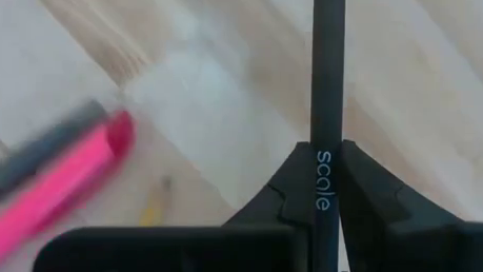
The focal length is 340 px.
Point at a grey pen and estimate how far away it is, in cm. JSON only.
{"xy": [34, 154], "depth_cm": 12.9}
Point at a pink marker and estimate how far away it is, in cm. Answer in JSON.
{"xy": [85, 162], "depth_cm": 12.6}
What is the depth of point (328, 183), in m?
0.095
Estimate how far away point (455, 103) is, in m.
0.196
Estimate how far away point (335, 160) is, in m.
0.096
